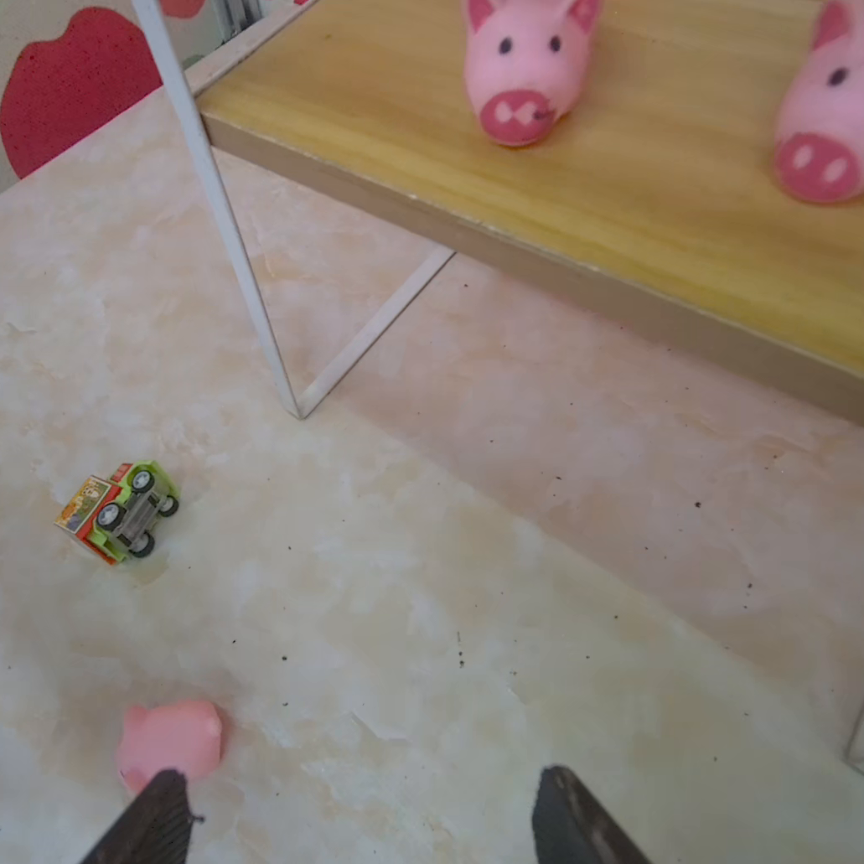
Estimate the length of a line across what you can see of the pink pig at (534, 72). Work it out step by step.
True size ≈ 3.0 cm
Opposite edges: (464, 72), (586, 72)
Apparent size = 586 − 464 = 122 px
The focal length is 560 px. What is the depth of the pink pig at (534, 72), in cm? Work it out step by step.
Depth = focal length × true size ÷ apparent size = 560 × 3.0 ÷ 122 = 13.8 cm
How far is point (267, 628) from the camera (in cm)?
26.8
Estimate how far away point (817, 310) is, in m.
0.116
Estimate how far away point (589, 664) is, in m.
0.240
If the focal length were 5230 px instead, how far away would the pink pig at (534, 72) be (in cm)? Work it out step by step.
Depth = focal length × true size ÷ apparent size = 5230 × 3.0 ÷ 122 = 128.6 cm
